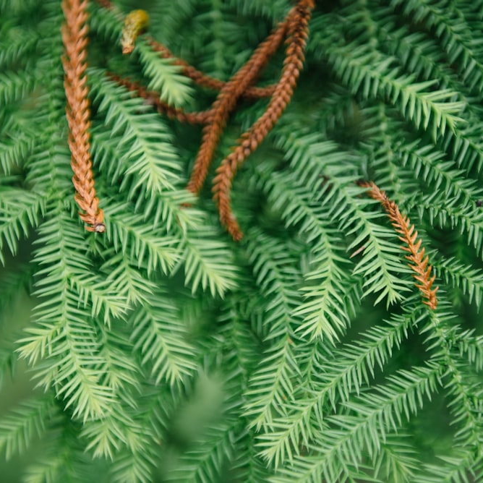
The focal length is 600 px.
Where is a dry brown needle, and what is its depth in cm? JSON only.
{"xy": [411, 245], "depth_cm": 26.7}
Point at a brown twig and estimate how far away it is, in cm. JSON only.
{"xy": [231, 101], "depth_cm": 29.4}
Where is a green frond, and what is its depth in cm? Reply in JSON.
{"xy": [330, 390], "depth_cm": 26.0}
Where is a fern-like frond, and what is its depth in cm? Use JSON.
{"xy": [21, 428], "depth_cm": 28.1}
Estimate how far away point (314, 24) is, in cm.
30.1
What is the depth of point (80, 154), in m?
0.265
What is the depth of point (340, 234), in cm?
28.6
